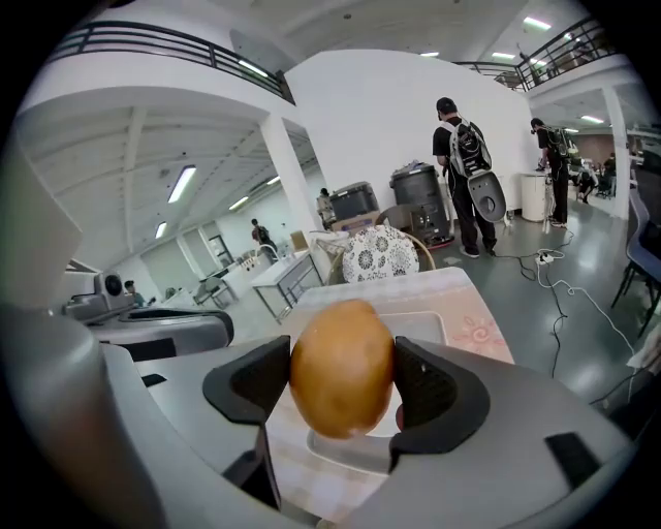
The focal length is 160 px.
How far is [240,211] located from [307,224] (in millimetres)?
4922

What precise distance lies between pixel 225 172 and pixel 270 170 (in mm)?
1443

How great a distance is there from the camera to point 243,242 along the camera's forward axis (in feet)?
18.412

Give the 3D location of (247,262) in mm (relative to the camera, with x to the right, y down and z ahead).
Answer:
(-2276, 20, 3664)

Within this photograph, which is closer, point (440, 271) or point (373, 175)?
point (440, 271)

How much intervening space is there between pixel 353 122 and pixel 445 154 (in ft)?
5.358

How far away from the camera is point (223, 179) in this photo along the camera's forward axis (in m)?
2.971

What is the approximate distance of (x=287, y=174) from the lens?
5.672ft

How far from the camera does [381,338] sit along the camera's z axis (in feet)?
0.261

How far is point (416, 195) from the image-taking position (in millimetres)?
1575

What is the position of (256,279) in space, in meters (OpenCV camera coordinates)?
(-0.889, 0.194, 1.620)

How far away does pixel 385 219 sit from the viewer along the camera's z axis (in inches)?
67.10

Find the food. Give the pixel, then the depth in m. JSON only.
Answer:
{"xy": [342, 367], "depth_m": 0.066}

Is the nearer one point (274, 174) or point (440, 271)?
point (440, 271)

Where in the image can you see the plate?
(351, 448)

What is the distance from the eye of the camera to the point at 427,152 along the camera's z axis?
72.63 inches

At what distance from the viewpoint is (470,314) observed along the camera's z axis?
11.24 inches

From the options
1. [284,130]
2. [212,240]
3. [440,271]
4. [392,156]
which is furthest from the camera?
[212,240]

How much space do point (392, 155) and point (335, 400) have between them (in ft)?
8.965
